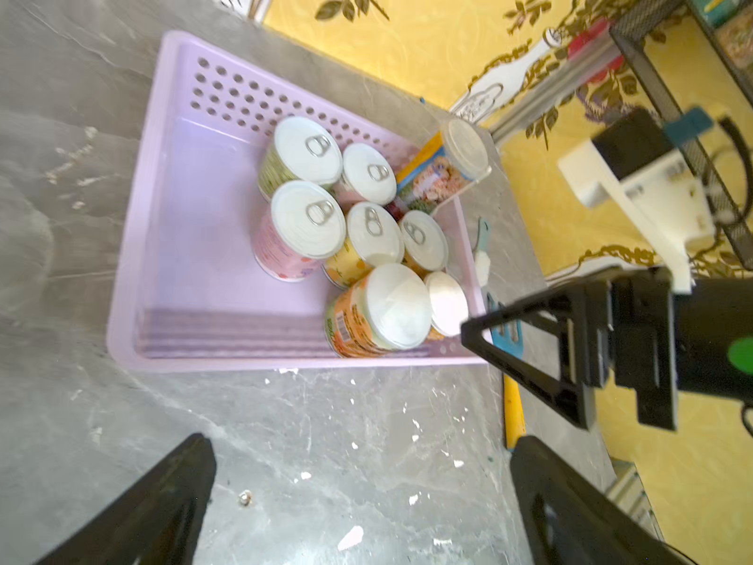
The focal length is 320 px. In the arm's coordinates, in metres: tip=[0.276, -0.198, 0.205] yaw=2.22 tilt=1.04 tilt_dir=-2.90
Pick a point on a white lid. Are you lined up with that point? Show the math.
White lid: at (306, 214)
Spot straight below the gripper: (214, 442)
Error right in the image ≈ 0.037 m
Error up in the image ≈ 0.179 m
Image right, in the arm's axes = (cos(yaw), sin(yaw)) = (cos(2.22), sin(2.22)) = (-0.605, 0.797)
Image up, in the arm's axes = (-sin(yaw), cos(yaw)) = (-0.797, -0.605)
Move = error right · image right + error up · image up = 0.037 · (-0.605, 0.797) + 0.179 · (-0.797, -0.605) = (-0.165, -0.079) m
Target = tip + move = (0.276, -0.198) + (-0.165, -0.079) = (0.111, -0.277) m
Distance to move = √((-0.165)² + (-0.079)²) = 0.183 m
Lined up (within 0.02 m)? 0.183 ≥ 0.02, so no
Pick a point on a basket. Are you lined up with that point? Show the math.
Basket: at (200, 310)
Spot straight below the gripper: (214, 442)
Error right in the image ≈ -0.029 m
Error up in the image ≈ 0.096 m
Image right, in the arm's axes = (cos(yaw), sin(yaw)) = (cos(2.22), sin(2.22)) = (-0.605, 0.797)
Image up, in the arm's axes = (-sin(yaw), cos(yaw)) = (-0.797, -0.605)
Move = error right · image right + error up · image up = -0.029 · (-0.605, 0.797) + 0.096 · (-0.797, -0.605) = (-0.059, -0.081) m
Target = tip + move = (0.276, -0.198) + (-0.059, -0.081) = (0.217, -0.279) m
Distance to move = √((-0.059)² + (-0.081)²) = 0.100 m
Lined up (within 0.02 m)? 0.100 ≥ 0.02, so no
